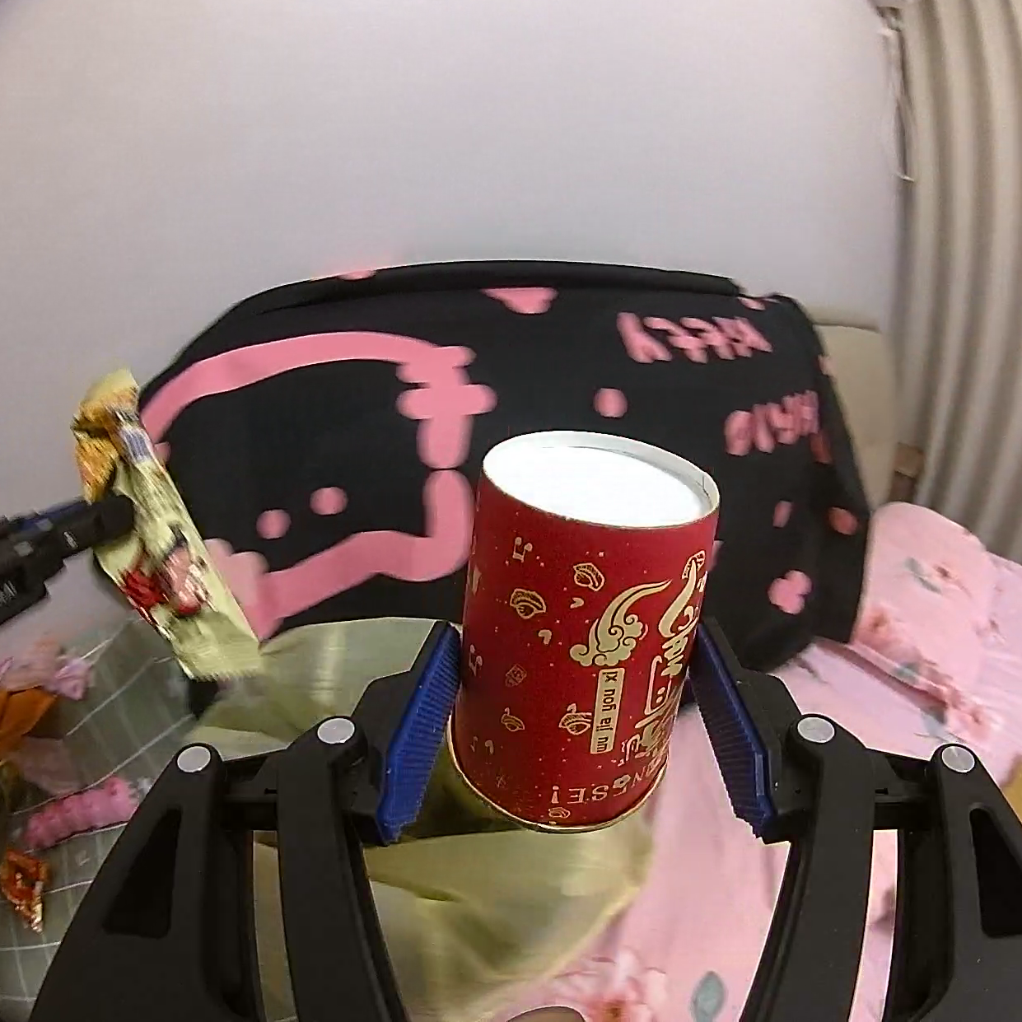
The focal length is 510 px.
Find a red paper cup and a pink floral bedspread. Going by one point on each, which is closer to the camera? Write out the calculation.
Red paper cup: pixel (595, 533), depth: about 8.8 cm
Pink floral bedspread: pixel (677, 919), depth: about 33.3 cm
Comparison: 8.8 < 33.3
Closer: red paper cup
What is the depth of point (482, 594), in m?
0.10
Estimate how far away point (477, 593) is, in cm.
10.3
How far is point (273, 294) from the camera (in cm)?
34.2
